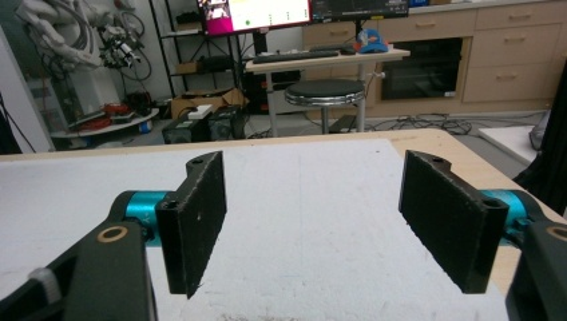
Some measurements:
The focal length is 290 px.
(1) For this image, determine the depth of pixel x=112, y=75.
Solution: Around 123.6 inches.
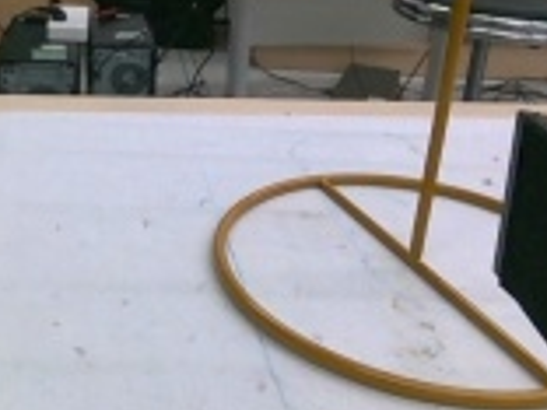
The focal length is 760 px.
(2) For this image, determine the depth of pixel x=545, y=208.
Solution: Around 4.0 inches.
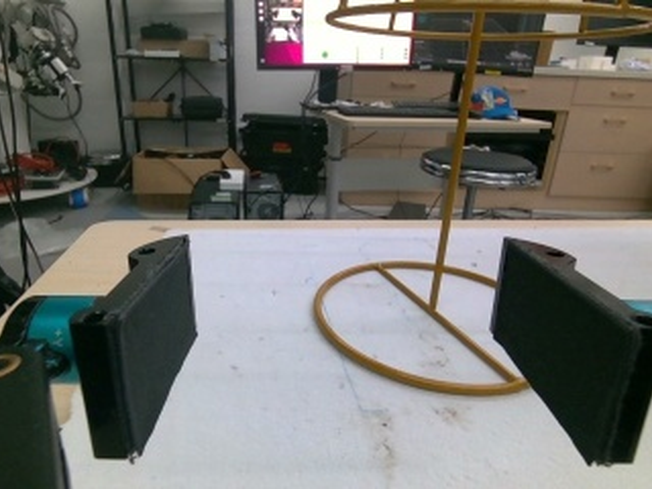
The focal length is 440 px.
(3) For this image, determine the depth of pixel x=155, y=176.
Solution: Around 100.0 inches.
